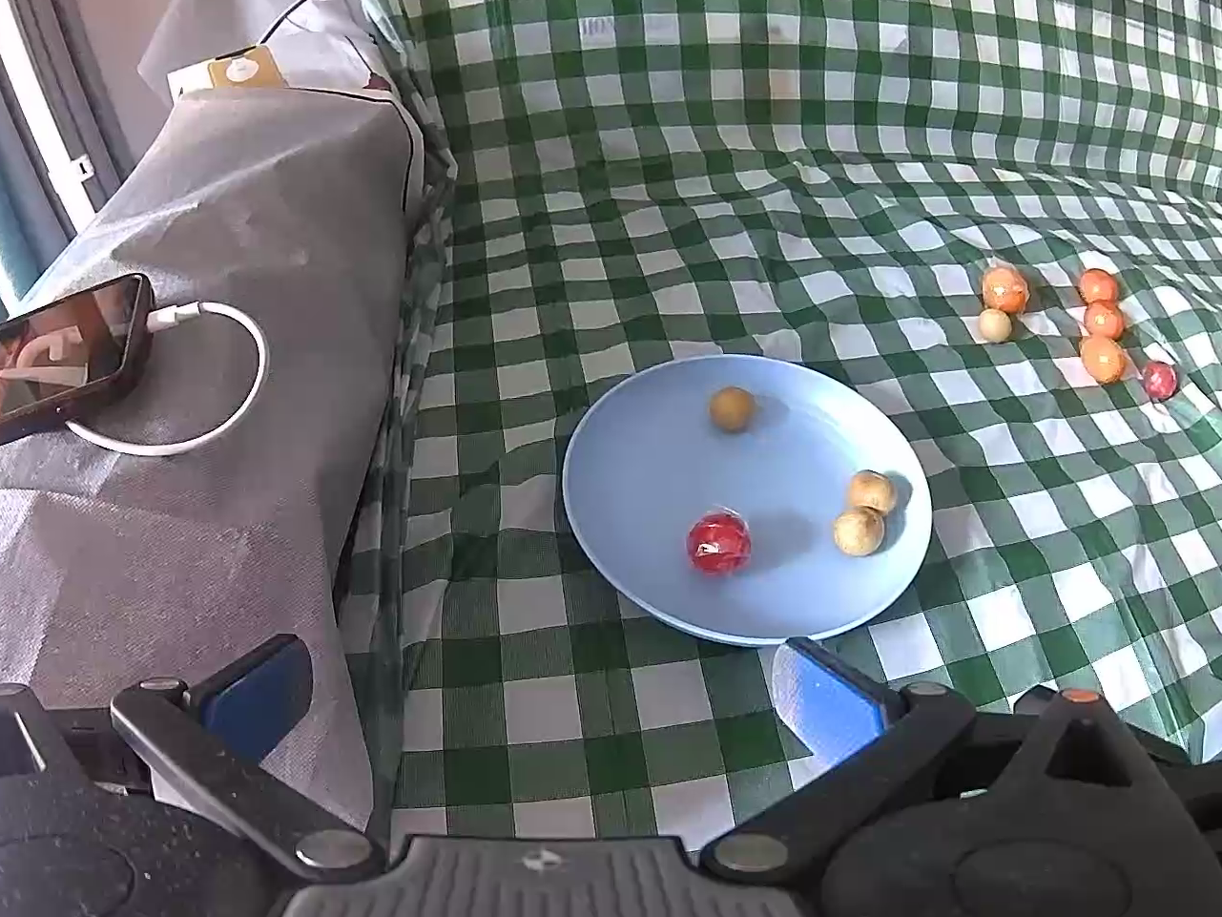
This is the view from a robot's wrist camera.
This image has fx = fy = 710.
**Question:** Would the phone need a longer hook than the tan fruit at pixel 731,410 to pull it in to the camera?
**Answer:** No

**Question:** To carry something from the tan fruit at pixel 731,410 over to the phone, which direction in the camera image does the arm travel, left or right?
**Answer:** Left

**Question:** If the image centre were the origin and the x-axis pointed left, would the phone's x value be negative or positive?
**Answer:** Positive

